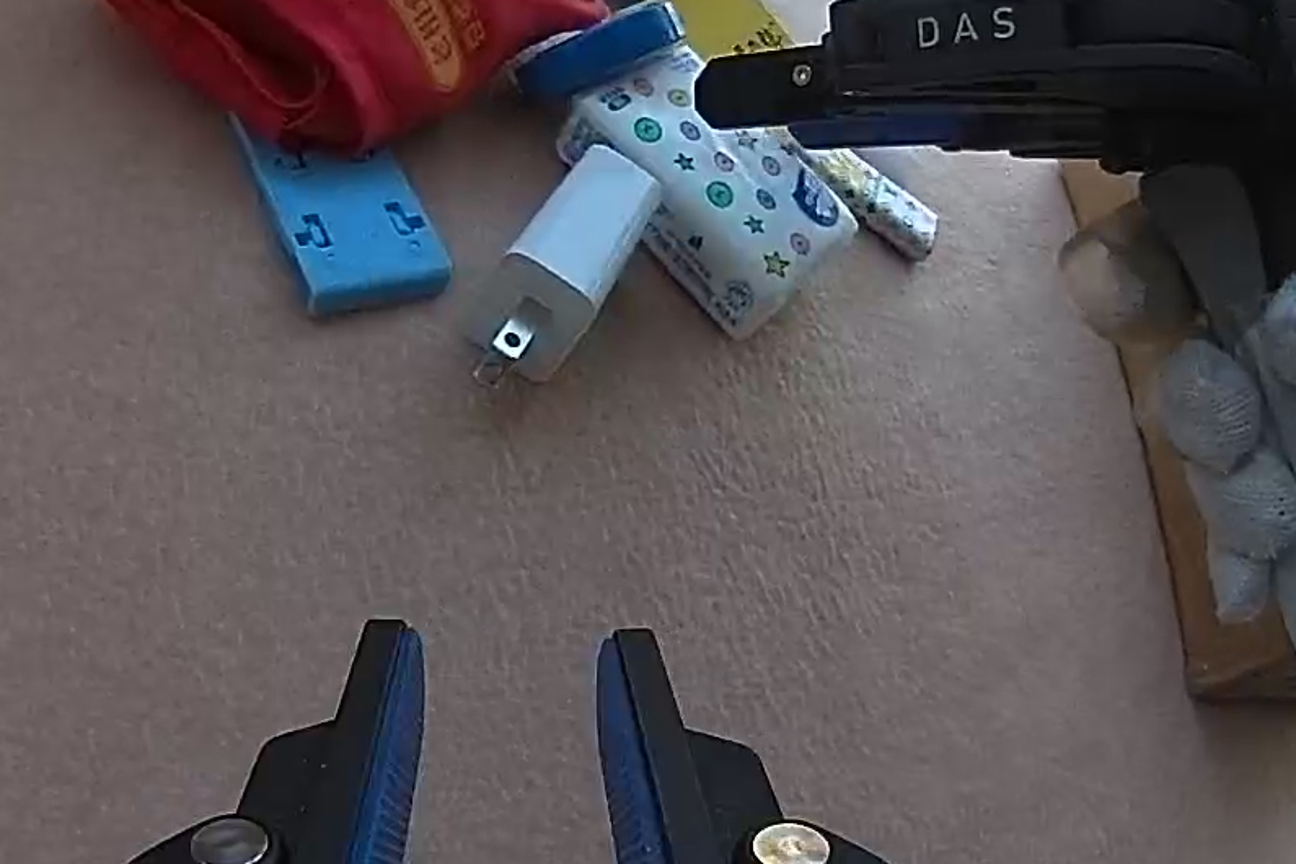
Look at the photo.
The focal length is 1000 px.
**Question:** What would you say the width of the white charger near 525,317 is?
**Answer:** 2.2 centimetres

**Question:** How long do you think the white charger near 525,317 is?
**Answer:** 6.4 centimetres

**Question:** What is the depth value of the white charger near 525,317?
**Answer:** 22.0 centimetres

